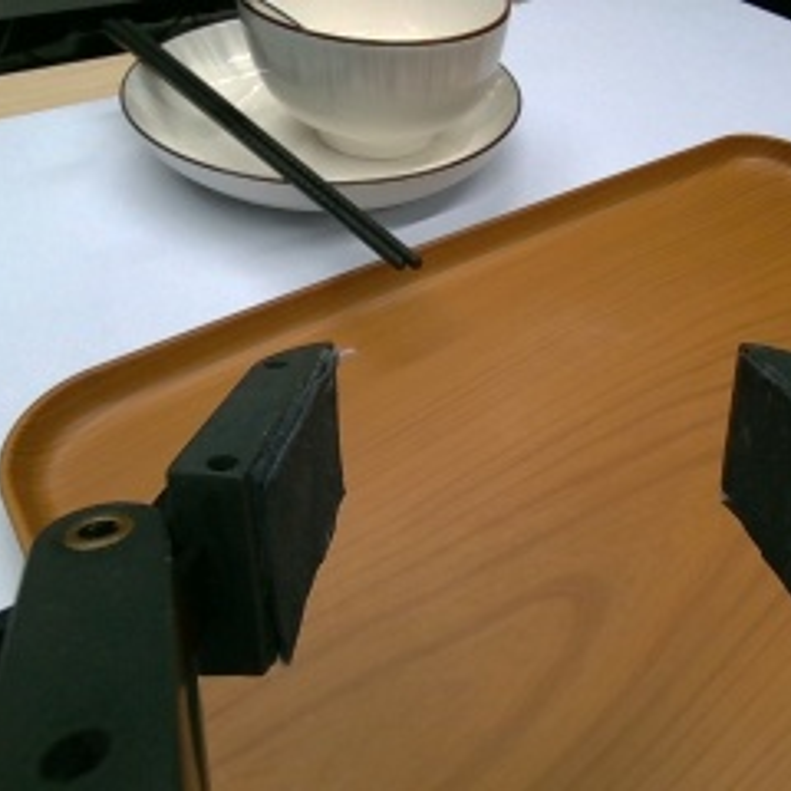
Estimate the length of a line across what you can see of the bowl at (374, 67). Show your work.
Actual size ≈ 9.2 cm
Edge pixels: (265, 79), (489, 79)
Size in the image = 489 − 265 = 224 px
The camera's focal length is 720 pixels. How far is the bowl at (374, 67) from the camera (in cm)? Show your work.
Depth = focal length × actual size ÷ size in the image = 720 × 9.2 ÷ 224 = 29.6 cm
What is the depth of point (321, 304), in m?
0.255
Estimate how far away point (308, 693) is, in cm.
16.6
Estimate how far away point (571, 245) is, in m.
0.305
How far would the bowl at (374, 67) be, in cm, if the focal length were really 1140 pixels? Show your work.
Depth = focal length × actual size ÷ size in the image = 1140 × 9.2 ÷ 224 = 46.8 cm
